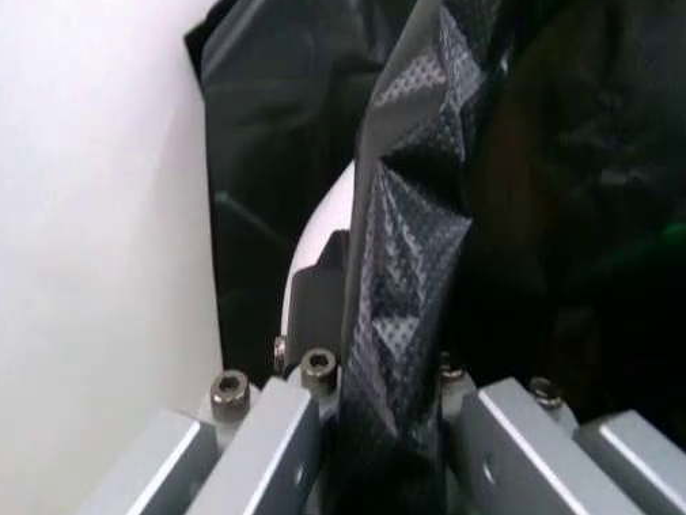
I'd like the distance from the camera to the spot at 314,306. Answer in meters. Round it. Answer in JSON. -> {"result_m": 0.12}
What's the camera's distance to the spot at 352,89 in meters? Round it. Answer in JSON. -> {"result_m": 0.36}
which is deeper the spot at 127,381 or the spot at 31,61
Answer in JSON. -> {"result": "spot at 127,381"}
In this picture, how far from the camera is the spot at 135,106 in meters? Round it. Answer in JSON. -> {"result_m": 0.33}
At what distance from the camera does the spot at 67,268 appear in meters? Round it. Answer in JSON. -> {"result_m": 0.34}
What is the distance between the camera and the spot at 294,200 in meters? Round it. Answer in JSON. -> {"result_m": 0.36}
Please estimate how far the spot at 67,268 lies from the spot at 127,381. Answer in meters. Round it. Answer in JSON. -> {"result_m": 0.09}
